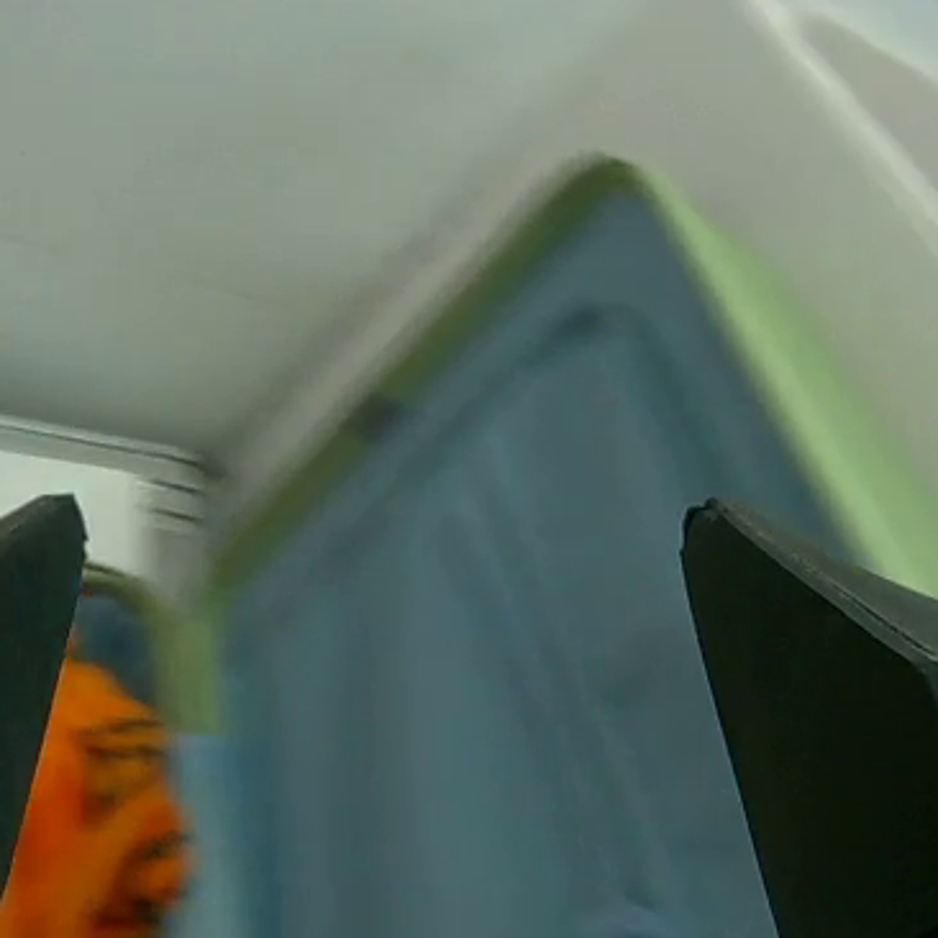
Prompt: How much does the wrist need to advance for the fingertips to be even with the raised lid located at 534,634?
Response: 11.1 cm

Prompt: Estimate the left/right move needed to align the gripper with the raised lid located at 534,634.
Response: right 6.1 cm

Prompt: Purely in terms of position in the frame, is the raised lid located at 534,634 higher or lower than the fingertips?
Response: lower

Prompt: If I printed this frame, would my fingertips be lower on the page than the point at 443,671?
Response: no

